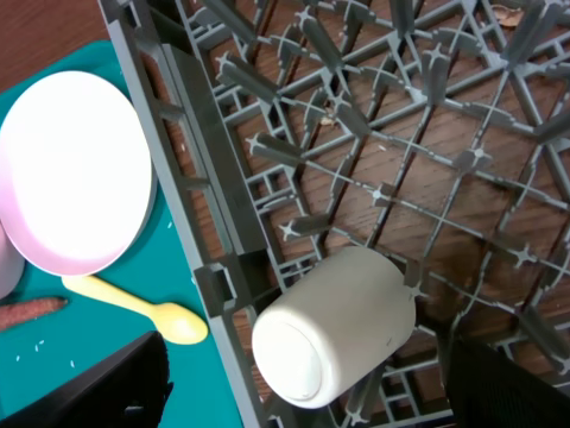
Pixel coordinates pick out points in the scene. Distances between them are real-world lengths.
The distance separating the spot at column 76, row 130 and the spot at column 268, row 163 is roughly 20.4 centimeters.
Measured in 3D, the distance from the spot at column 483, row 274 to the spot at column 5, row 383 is 48.2 centimeters.
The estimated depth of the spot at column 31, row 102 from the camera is 37.7 centimeters.
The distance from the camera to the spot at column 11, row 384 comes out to 41.9 centimeters.
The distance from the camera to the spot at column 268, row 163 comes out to 30.3 centimeters.
